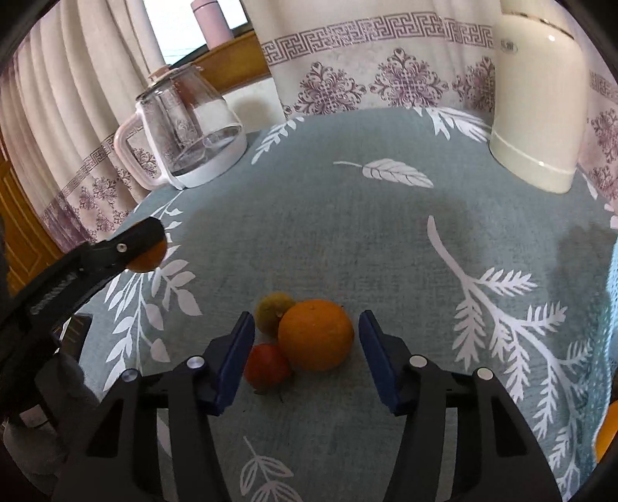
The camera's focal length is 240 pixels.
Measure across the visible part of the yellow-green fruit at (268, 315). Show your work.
Physical size ≈ 2.8 cm
Endpoints: (260, 331), (283, 292)
Apparent size = √((283 - 260)² + (331 - 292)²) = 45 px
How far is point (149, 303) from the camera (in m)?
0.197
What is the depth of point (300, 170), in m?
0.261
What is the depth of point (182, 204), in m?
0.308
